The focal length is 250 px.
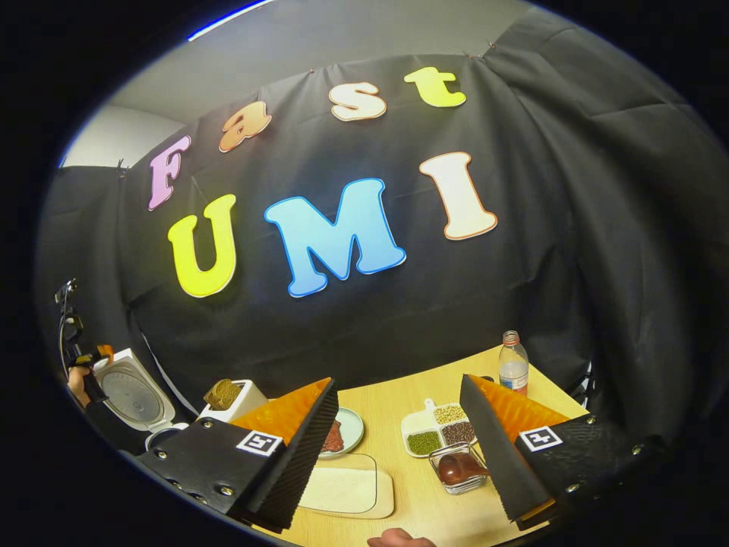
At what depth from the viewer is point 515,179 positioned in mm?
625

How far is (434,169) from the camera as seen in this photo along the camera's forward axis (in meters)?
0.66

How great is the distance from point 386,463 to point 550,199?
3.063ft

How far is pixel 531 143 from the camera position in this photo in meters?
0.58

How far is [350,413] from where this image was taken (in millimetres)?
530

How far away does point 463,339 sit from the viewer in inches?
27.54

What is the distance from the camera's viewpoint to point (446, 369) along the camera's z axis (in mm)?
619

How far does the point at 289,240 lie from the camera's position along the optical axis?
0.70 m

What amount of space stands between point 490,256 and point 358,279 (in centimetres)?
41.1

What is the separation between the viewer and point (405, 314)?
704 millimetres

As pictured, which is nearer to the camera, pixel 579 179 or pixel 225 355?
pixel 579 179

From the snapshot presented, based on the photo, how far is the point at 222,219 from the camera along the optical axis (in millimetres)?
698

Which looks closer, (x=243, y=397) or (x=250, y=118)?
(x=243, y=397)

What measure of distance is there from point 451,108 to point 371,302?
2.711 ft

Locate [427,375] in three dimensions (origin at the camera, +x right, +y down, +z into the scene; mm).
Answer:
(171, 330, 621)

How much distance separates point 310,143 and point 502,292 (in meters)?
0.82

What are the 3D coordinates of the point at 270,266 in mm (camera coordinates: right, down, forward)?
(-288, -26, 710)

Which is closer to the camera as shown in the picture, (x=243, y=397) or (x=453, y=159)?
(x=243, y=397)

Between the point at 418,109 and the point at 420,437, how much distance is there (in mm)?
1073

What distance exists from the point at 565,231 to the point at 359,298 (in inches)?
27.56

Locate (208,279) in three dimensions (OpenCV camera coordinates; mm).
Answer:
(-533, 18, 706)
